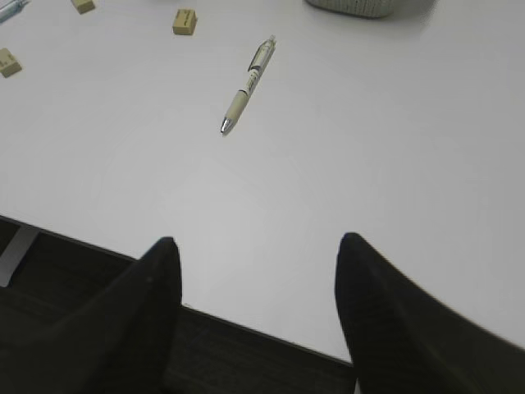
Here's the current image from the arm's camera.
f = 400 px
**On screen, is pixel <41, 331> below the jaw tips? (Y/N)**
Y.

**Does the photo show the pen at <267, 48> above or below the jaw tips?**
Above.

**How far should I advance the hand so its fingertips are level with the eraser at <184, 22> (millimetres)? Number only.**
412

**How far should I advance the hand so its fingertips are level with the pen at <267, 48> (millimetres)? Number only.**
374

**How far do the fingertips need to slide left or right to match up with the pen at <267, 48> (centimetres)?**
1.5 right

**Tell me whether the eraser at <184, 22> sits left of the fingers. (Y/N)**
Y.

